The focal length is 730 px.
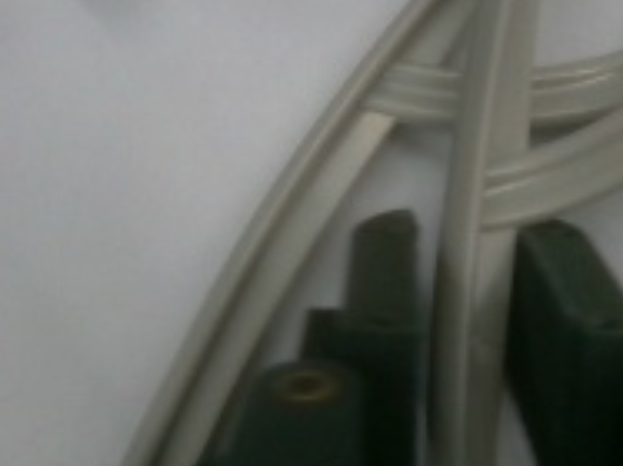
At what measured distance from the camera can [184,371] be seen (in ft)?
0.363

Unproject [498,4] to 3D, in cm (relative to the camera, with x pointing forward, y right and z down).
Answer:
(8.6, 2.3, -2.8)

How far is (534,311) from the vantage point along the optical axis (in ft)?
0.257

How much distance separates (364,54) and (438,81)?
15mm

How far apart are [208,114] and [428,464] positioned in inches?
2.66

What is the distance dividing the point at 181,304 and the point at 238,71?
40 mm

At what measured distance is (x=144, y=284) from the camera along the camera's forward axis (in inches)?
4.62

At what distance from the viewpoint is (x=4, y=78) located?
129mm

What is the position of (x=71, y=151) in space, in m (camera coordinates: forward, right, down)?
(0.124, -0.039, -0.013)

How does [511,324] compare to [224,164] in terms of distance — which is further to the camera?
[224,164]

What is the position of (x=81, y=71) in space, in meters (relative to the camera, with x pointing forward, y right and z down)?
(0.127, -0.038, -0.027)

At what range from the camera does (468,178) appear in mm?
85

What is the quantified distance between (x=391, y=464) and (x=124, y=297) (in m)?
0.059

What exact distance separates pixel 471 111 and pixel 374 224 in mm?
20

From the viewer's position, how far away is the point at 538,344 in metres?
0.076

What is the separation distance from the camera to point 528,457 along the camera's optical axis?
0.086 meters

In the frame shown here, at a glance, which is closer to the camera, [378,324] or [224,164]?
[378,324]

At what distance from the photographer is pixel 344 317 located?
0.073 metres

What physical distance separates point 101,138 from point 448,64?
0.058m

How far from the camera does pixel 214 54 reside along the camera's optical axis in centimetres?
12.4

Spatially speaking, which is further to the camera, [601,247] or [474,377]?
[601,247]
